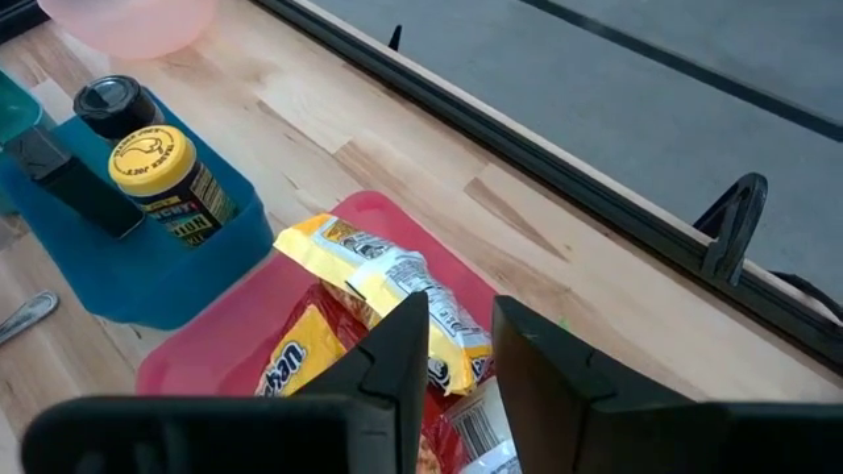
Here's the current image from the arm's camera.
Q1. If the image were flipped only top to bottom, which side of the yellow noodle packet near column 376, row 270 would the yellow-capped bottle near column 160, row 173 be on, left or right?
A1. left

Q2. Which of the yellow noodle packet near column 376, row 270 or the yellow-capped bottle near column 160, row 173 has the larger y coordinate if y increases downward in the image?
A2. the yellow noodle packet

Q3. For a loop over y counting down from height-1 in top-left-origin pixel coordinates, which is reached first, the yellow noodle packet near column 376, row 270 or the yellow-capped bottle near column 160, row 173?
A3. the yellow noodle packet

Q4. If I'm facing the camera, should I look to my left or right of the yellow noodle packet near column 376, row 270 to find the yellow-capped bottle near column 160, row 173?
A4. right

